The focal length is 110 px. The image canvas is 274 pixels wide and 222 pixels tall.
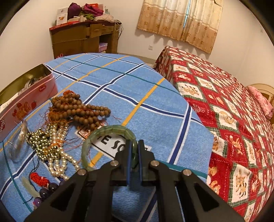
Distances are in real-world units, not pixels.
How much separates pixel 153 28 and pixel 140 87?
1973mm

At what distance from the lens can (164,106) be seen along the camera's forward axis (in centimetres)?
17.1

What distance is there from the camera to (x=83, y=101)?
16.5 centimetres

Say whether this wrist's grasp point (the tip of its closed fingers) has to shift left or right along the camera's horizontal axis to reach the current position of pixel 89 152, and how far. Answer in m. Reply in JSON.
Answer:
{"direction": "left", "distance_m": 0.054}

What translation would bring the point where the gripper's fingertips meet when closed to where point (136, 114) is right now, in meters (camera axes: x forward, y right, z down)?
(0.027, 0.003, -0.040)

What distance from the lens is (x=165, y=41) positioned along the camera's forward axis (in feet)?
5.14

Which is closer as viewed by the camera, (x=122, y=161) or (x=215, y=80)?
(x=122, y=161)

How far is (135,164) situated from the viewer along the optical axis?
10.3 centimetres

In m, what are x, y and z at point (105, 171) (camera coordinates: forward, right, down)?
(0.068, -0.021, 0.040)

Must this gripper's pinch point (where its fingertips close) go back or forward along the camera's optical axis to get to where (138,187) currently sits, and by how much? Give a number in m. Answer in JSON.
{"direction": "back", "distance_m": 0.042}

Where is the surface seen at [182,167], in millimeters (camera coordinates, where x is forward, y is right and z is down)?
(95, 53, 55)

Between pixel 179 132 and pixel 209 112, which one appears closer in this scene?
pixel 179 132

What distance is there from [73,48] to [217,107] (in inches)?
54.28

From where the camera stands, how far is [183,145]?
11.3 cm

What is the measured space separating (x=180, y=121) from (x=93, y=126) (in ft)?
0.39

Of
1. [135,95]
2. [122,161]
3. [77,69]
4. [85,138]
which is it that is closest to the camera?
[122,161]

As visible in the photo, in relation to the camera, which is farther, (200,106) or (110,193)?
(200,106)

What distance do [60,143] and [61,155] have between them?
18 mm

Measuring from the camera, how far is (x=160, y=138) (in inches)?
4.94

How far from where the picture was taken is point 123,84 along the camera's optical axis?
0.21 m

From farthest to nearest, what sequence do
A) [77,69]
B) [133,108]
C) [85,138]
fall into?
[77,69] → [133,108] → [85,138]

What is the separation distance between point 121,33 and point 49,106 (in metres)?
2.19

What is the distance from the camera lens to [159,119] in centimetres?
14.8

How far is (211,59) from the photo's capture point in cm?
150.5

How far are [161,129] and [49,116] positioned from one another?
0.16 meters

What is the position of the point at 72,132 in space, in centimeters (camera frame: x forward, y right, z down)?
(12.8, -8.5, 2.2)

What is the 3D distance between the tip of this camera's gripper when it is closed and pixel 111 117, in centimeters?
5.3
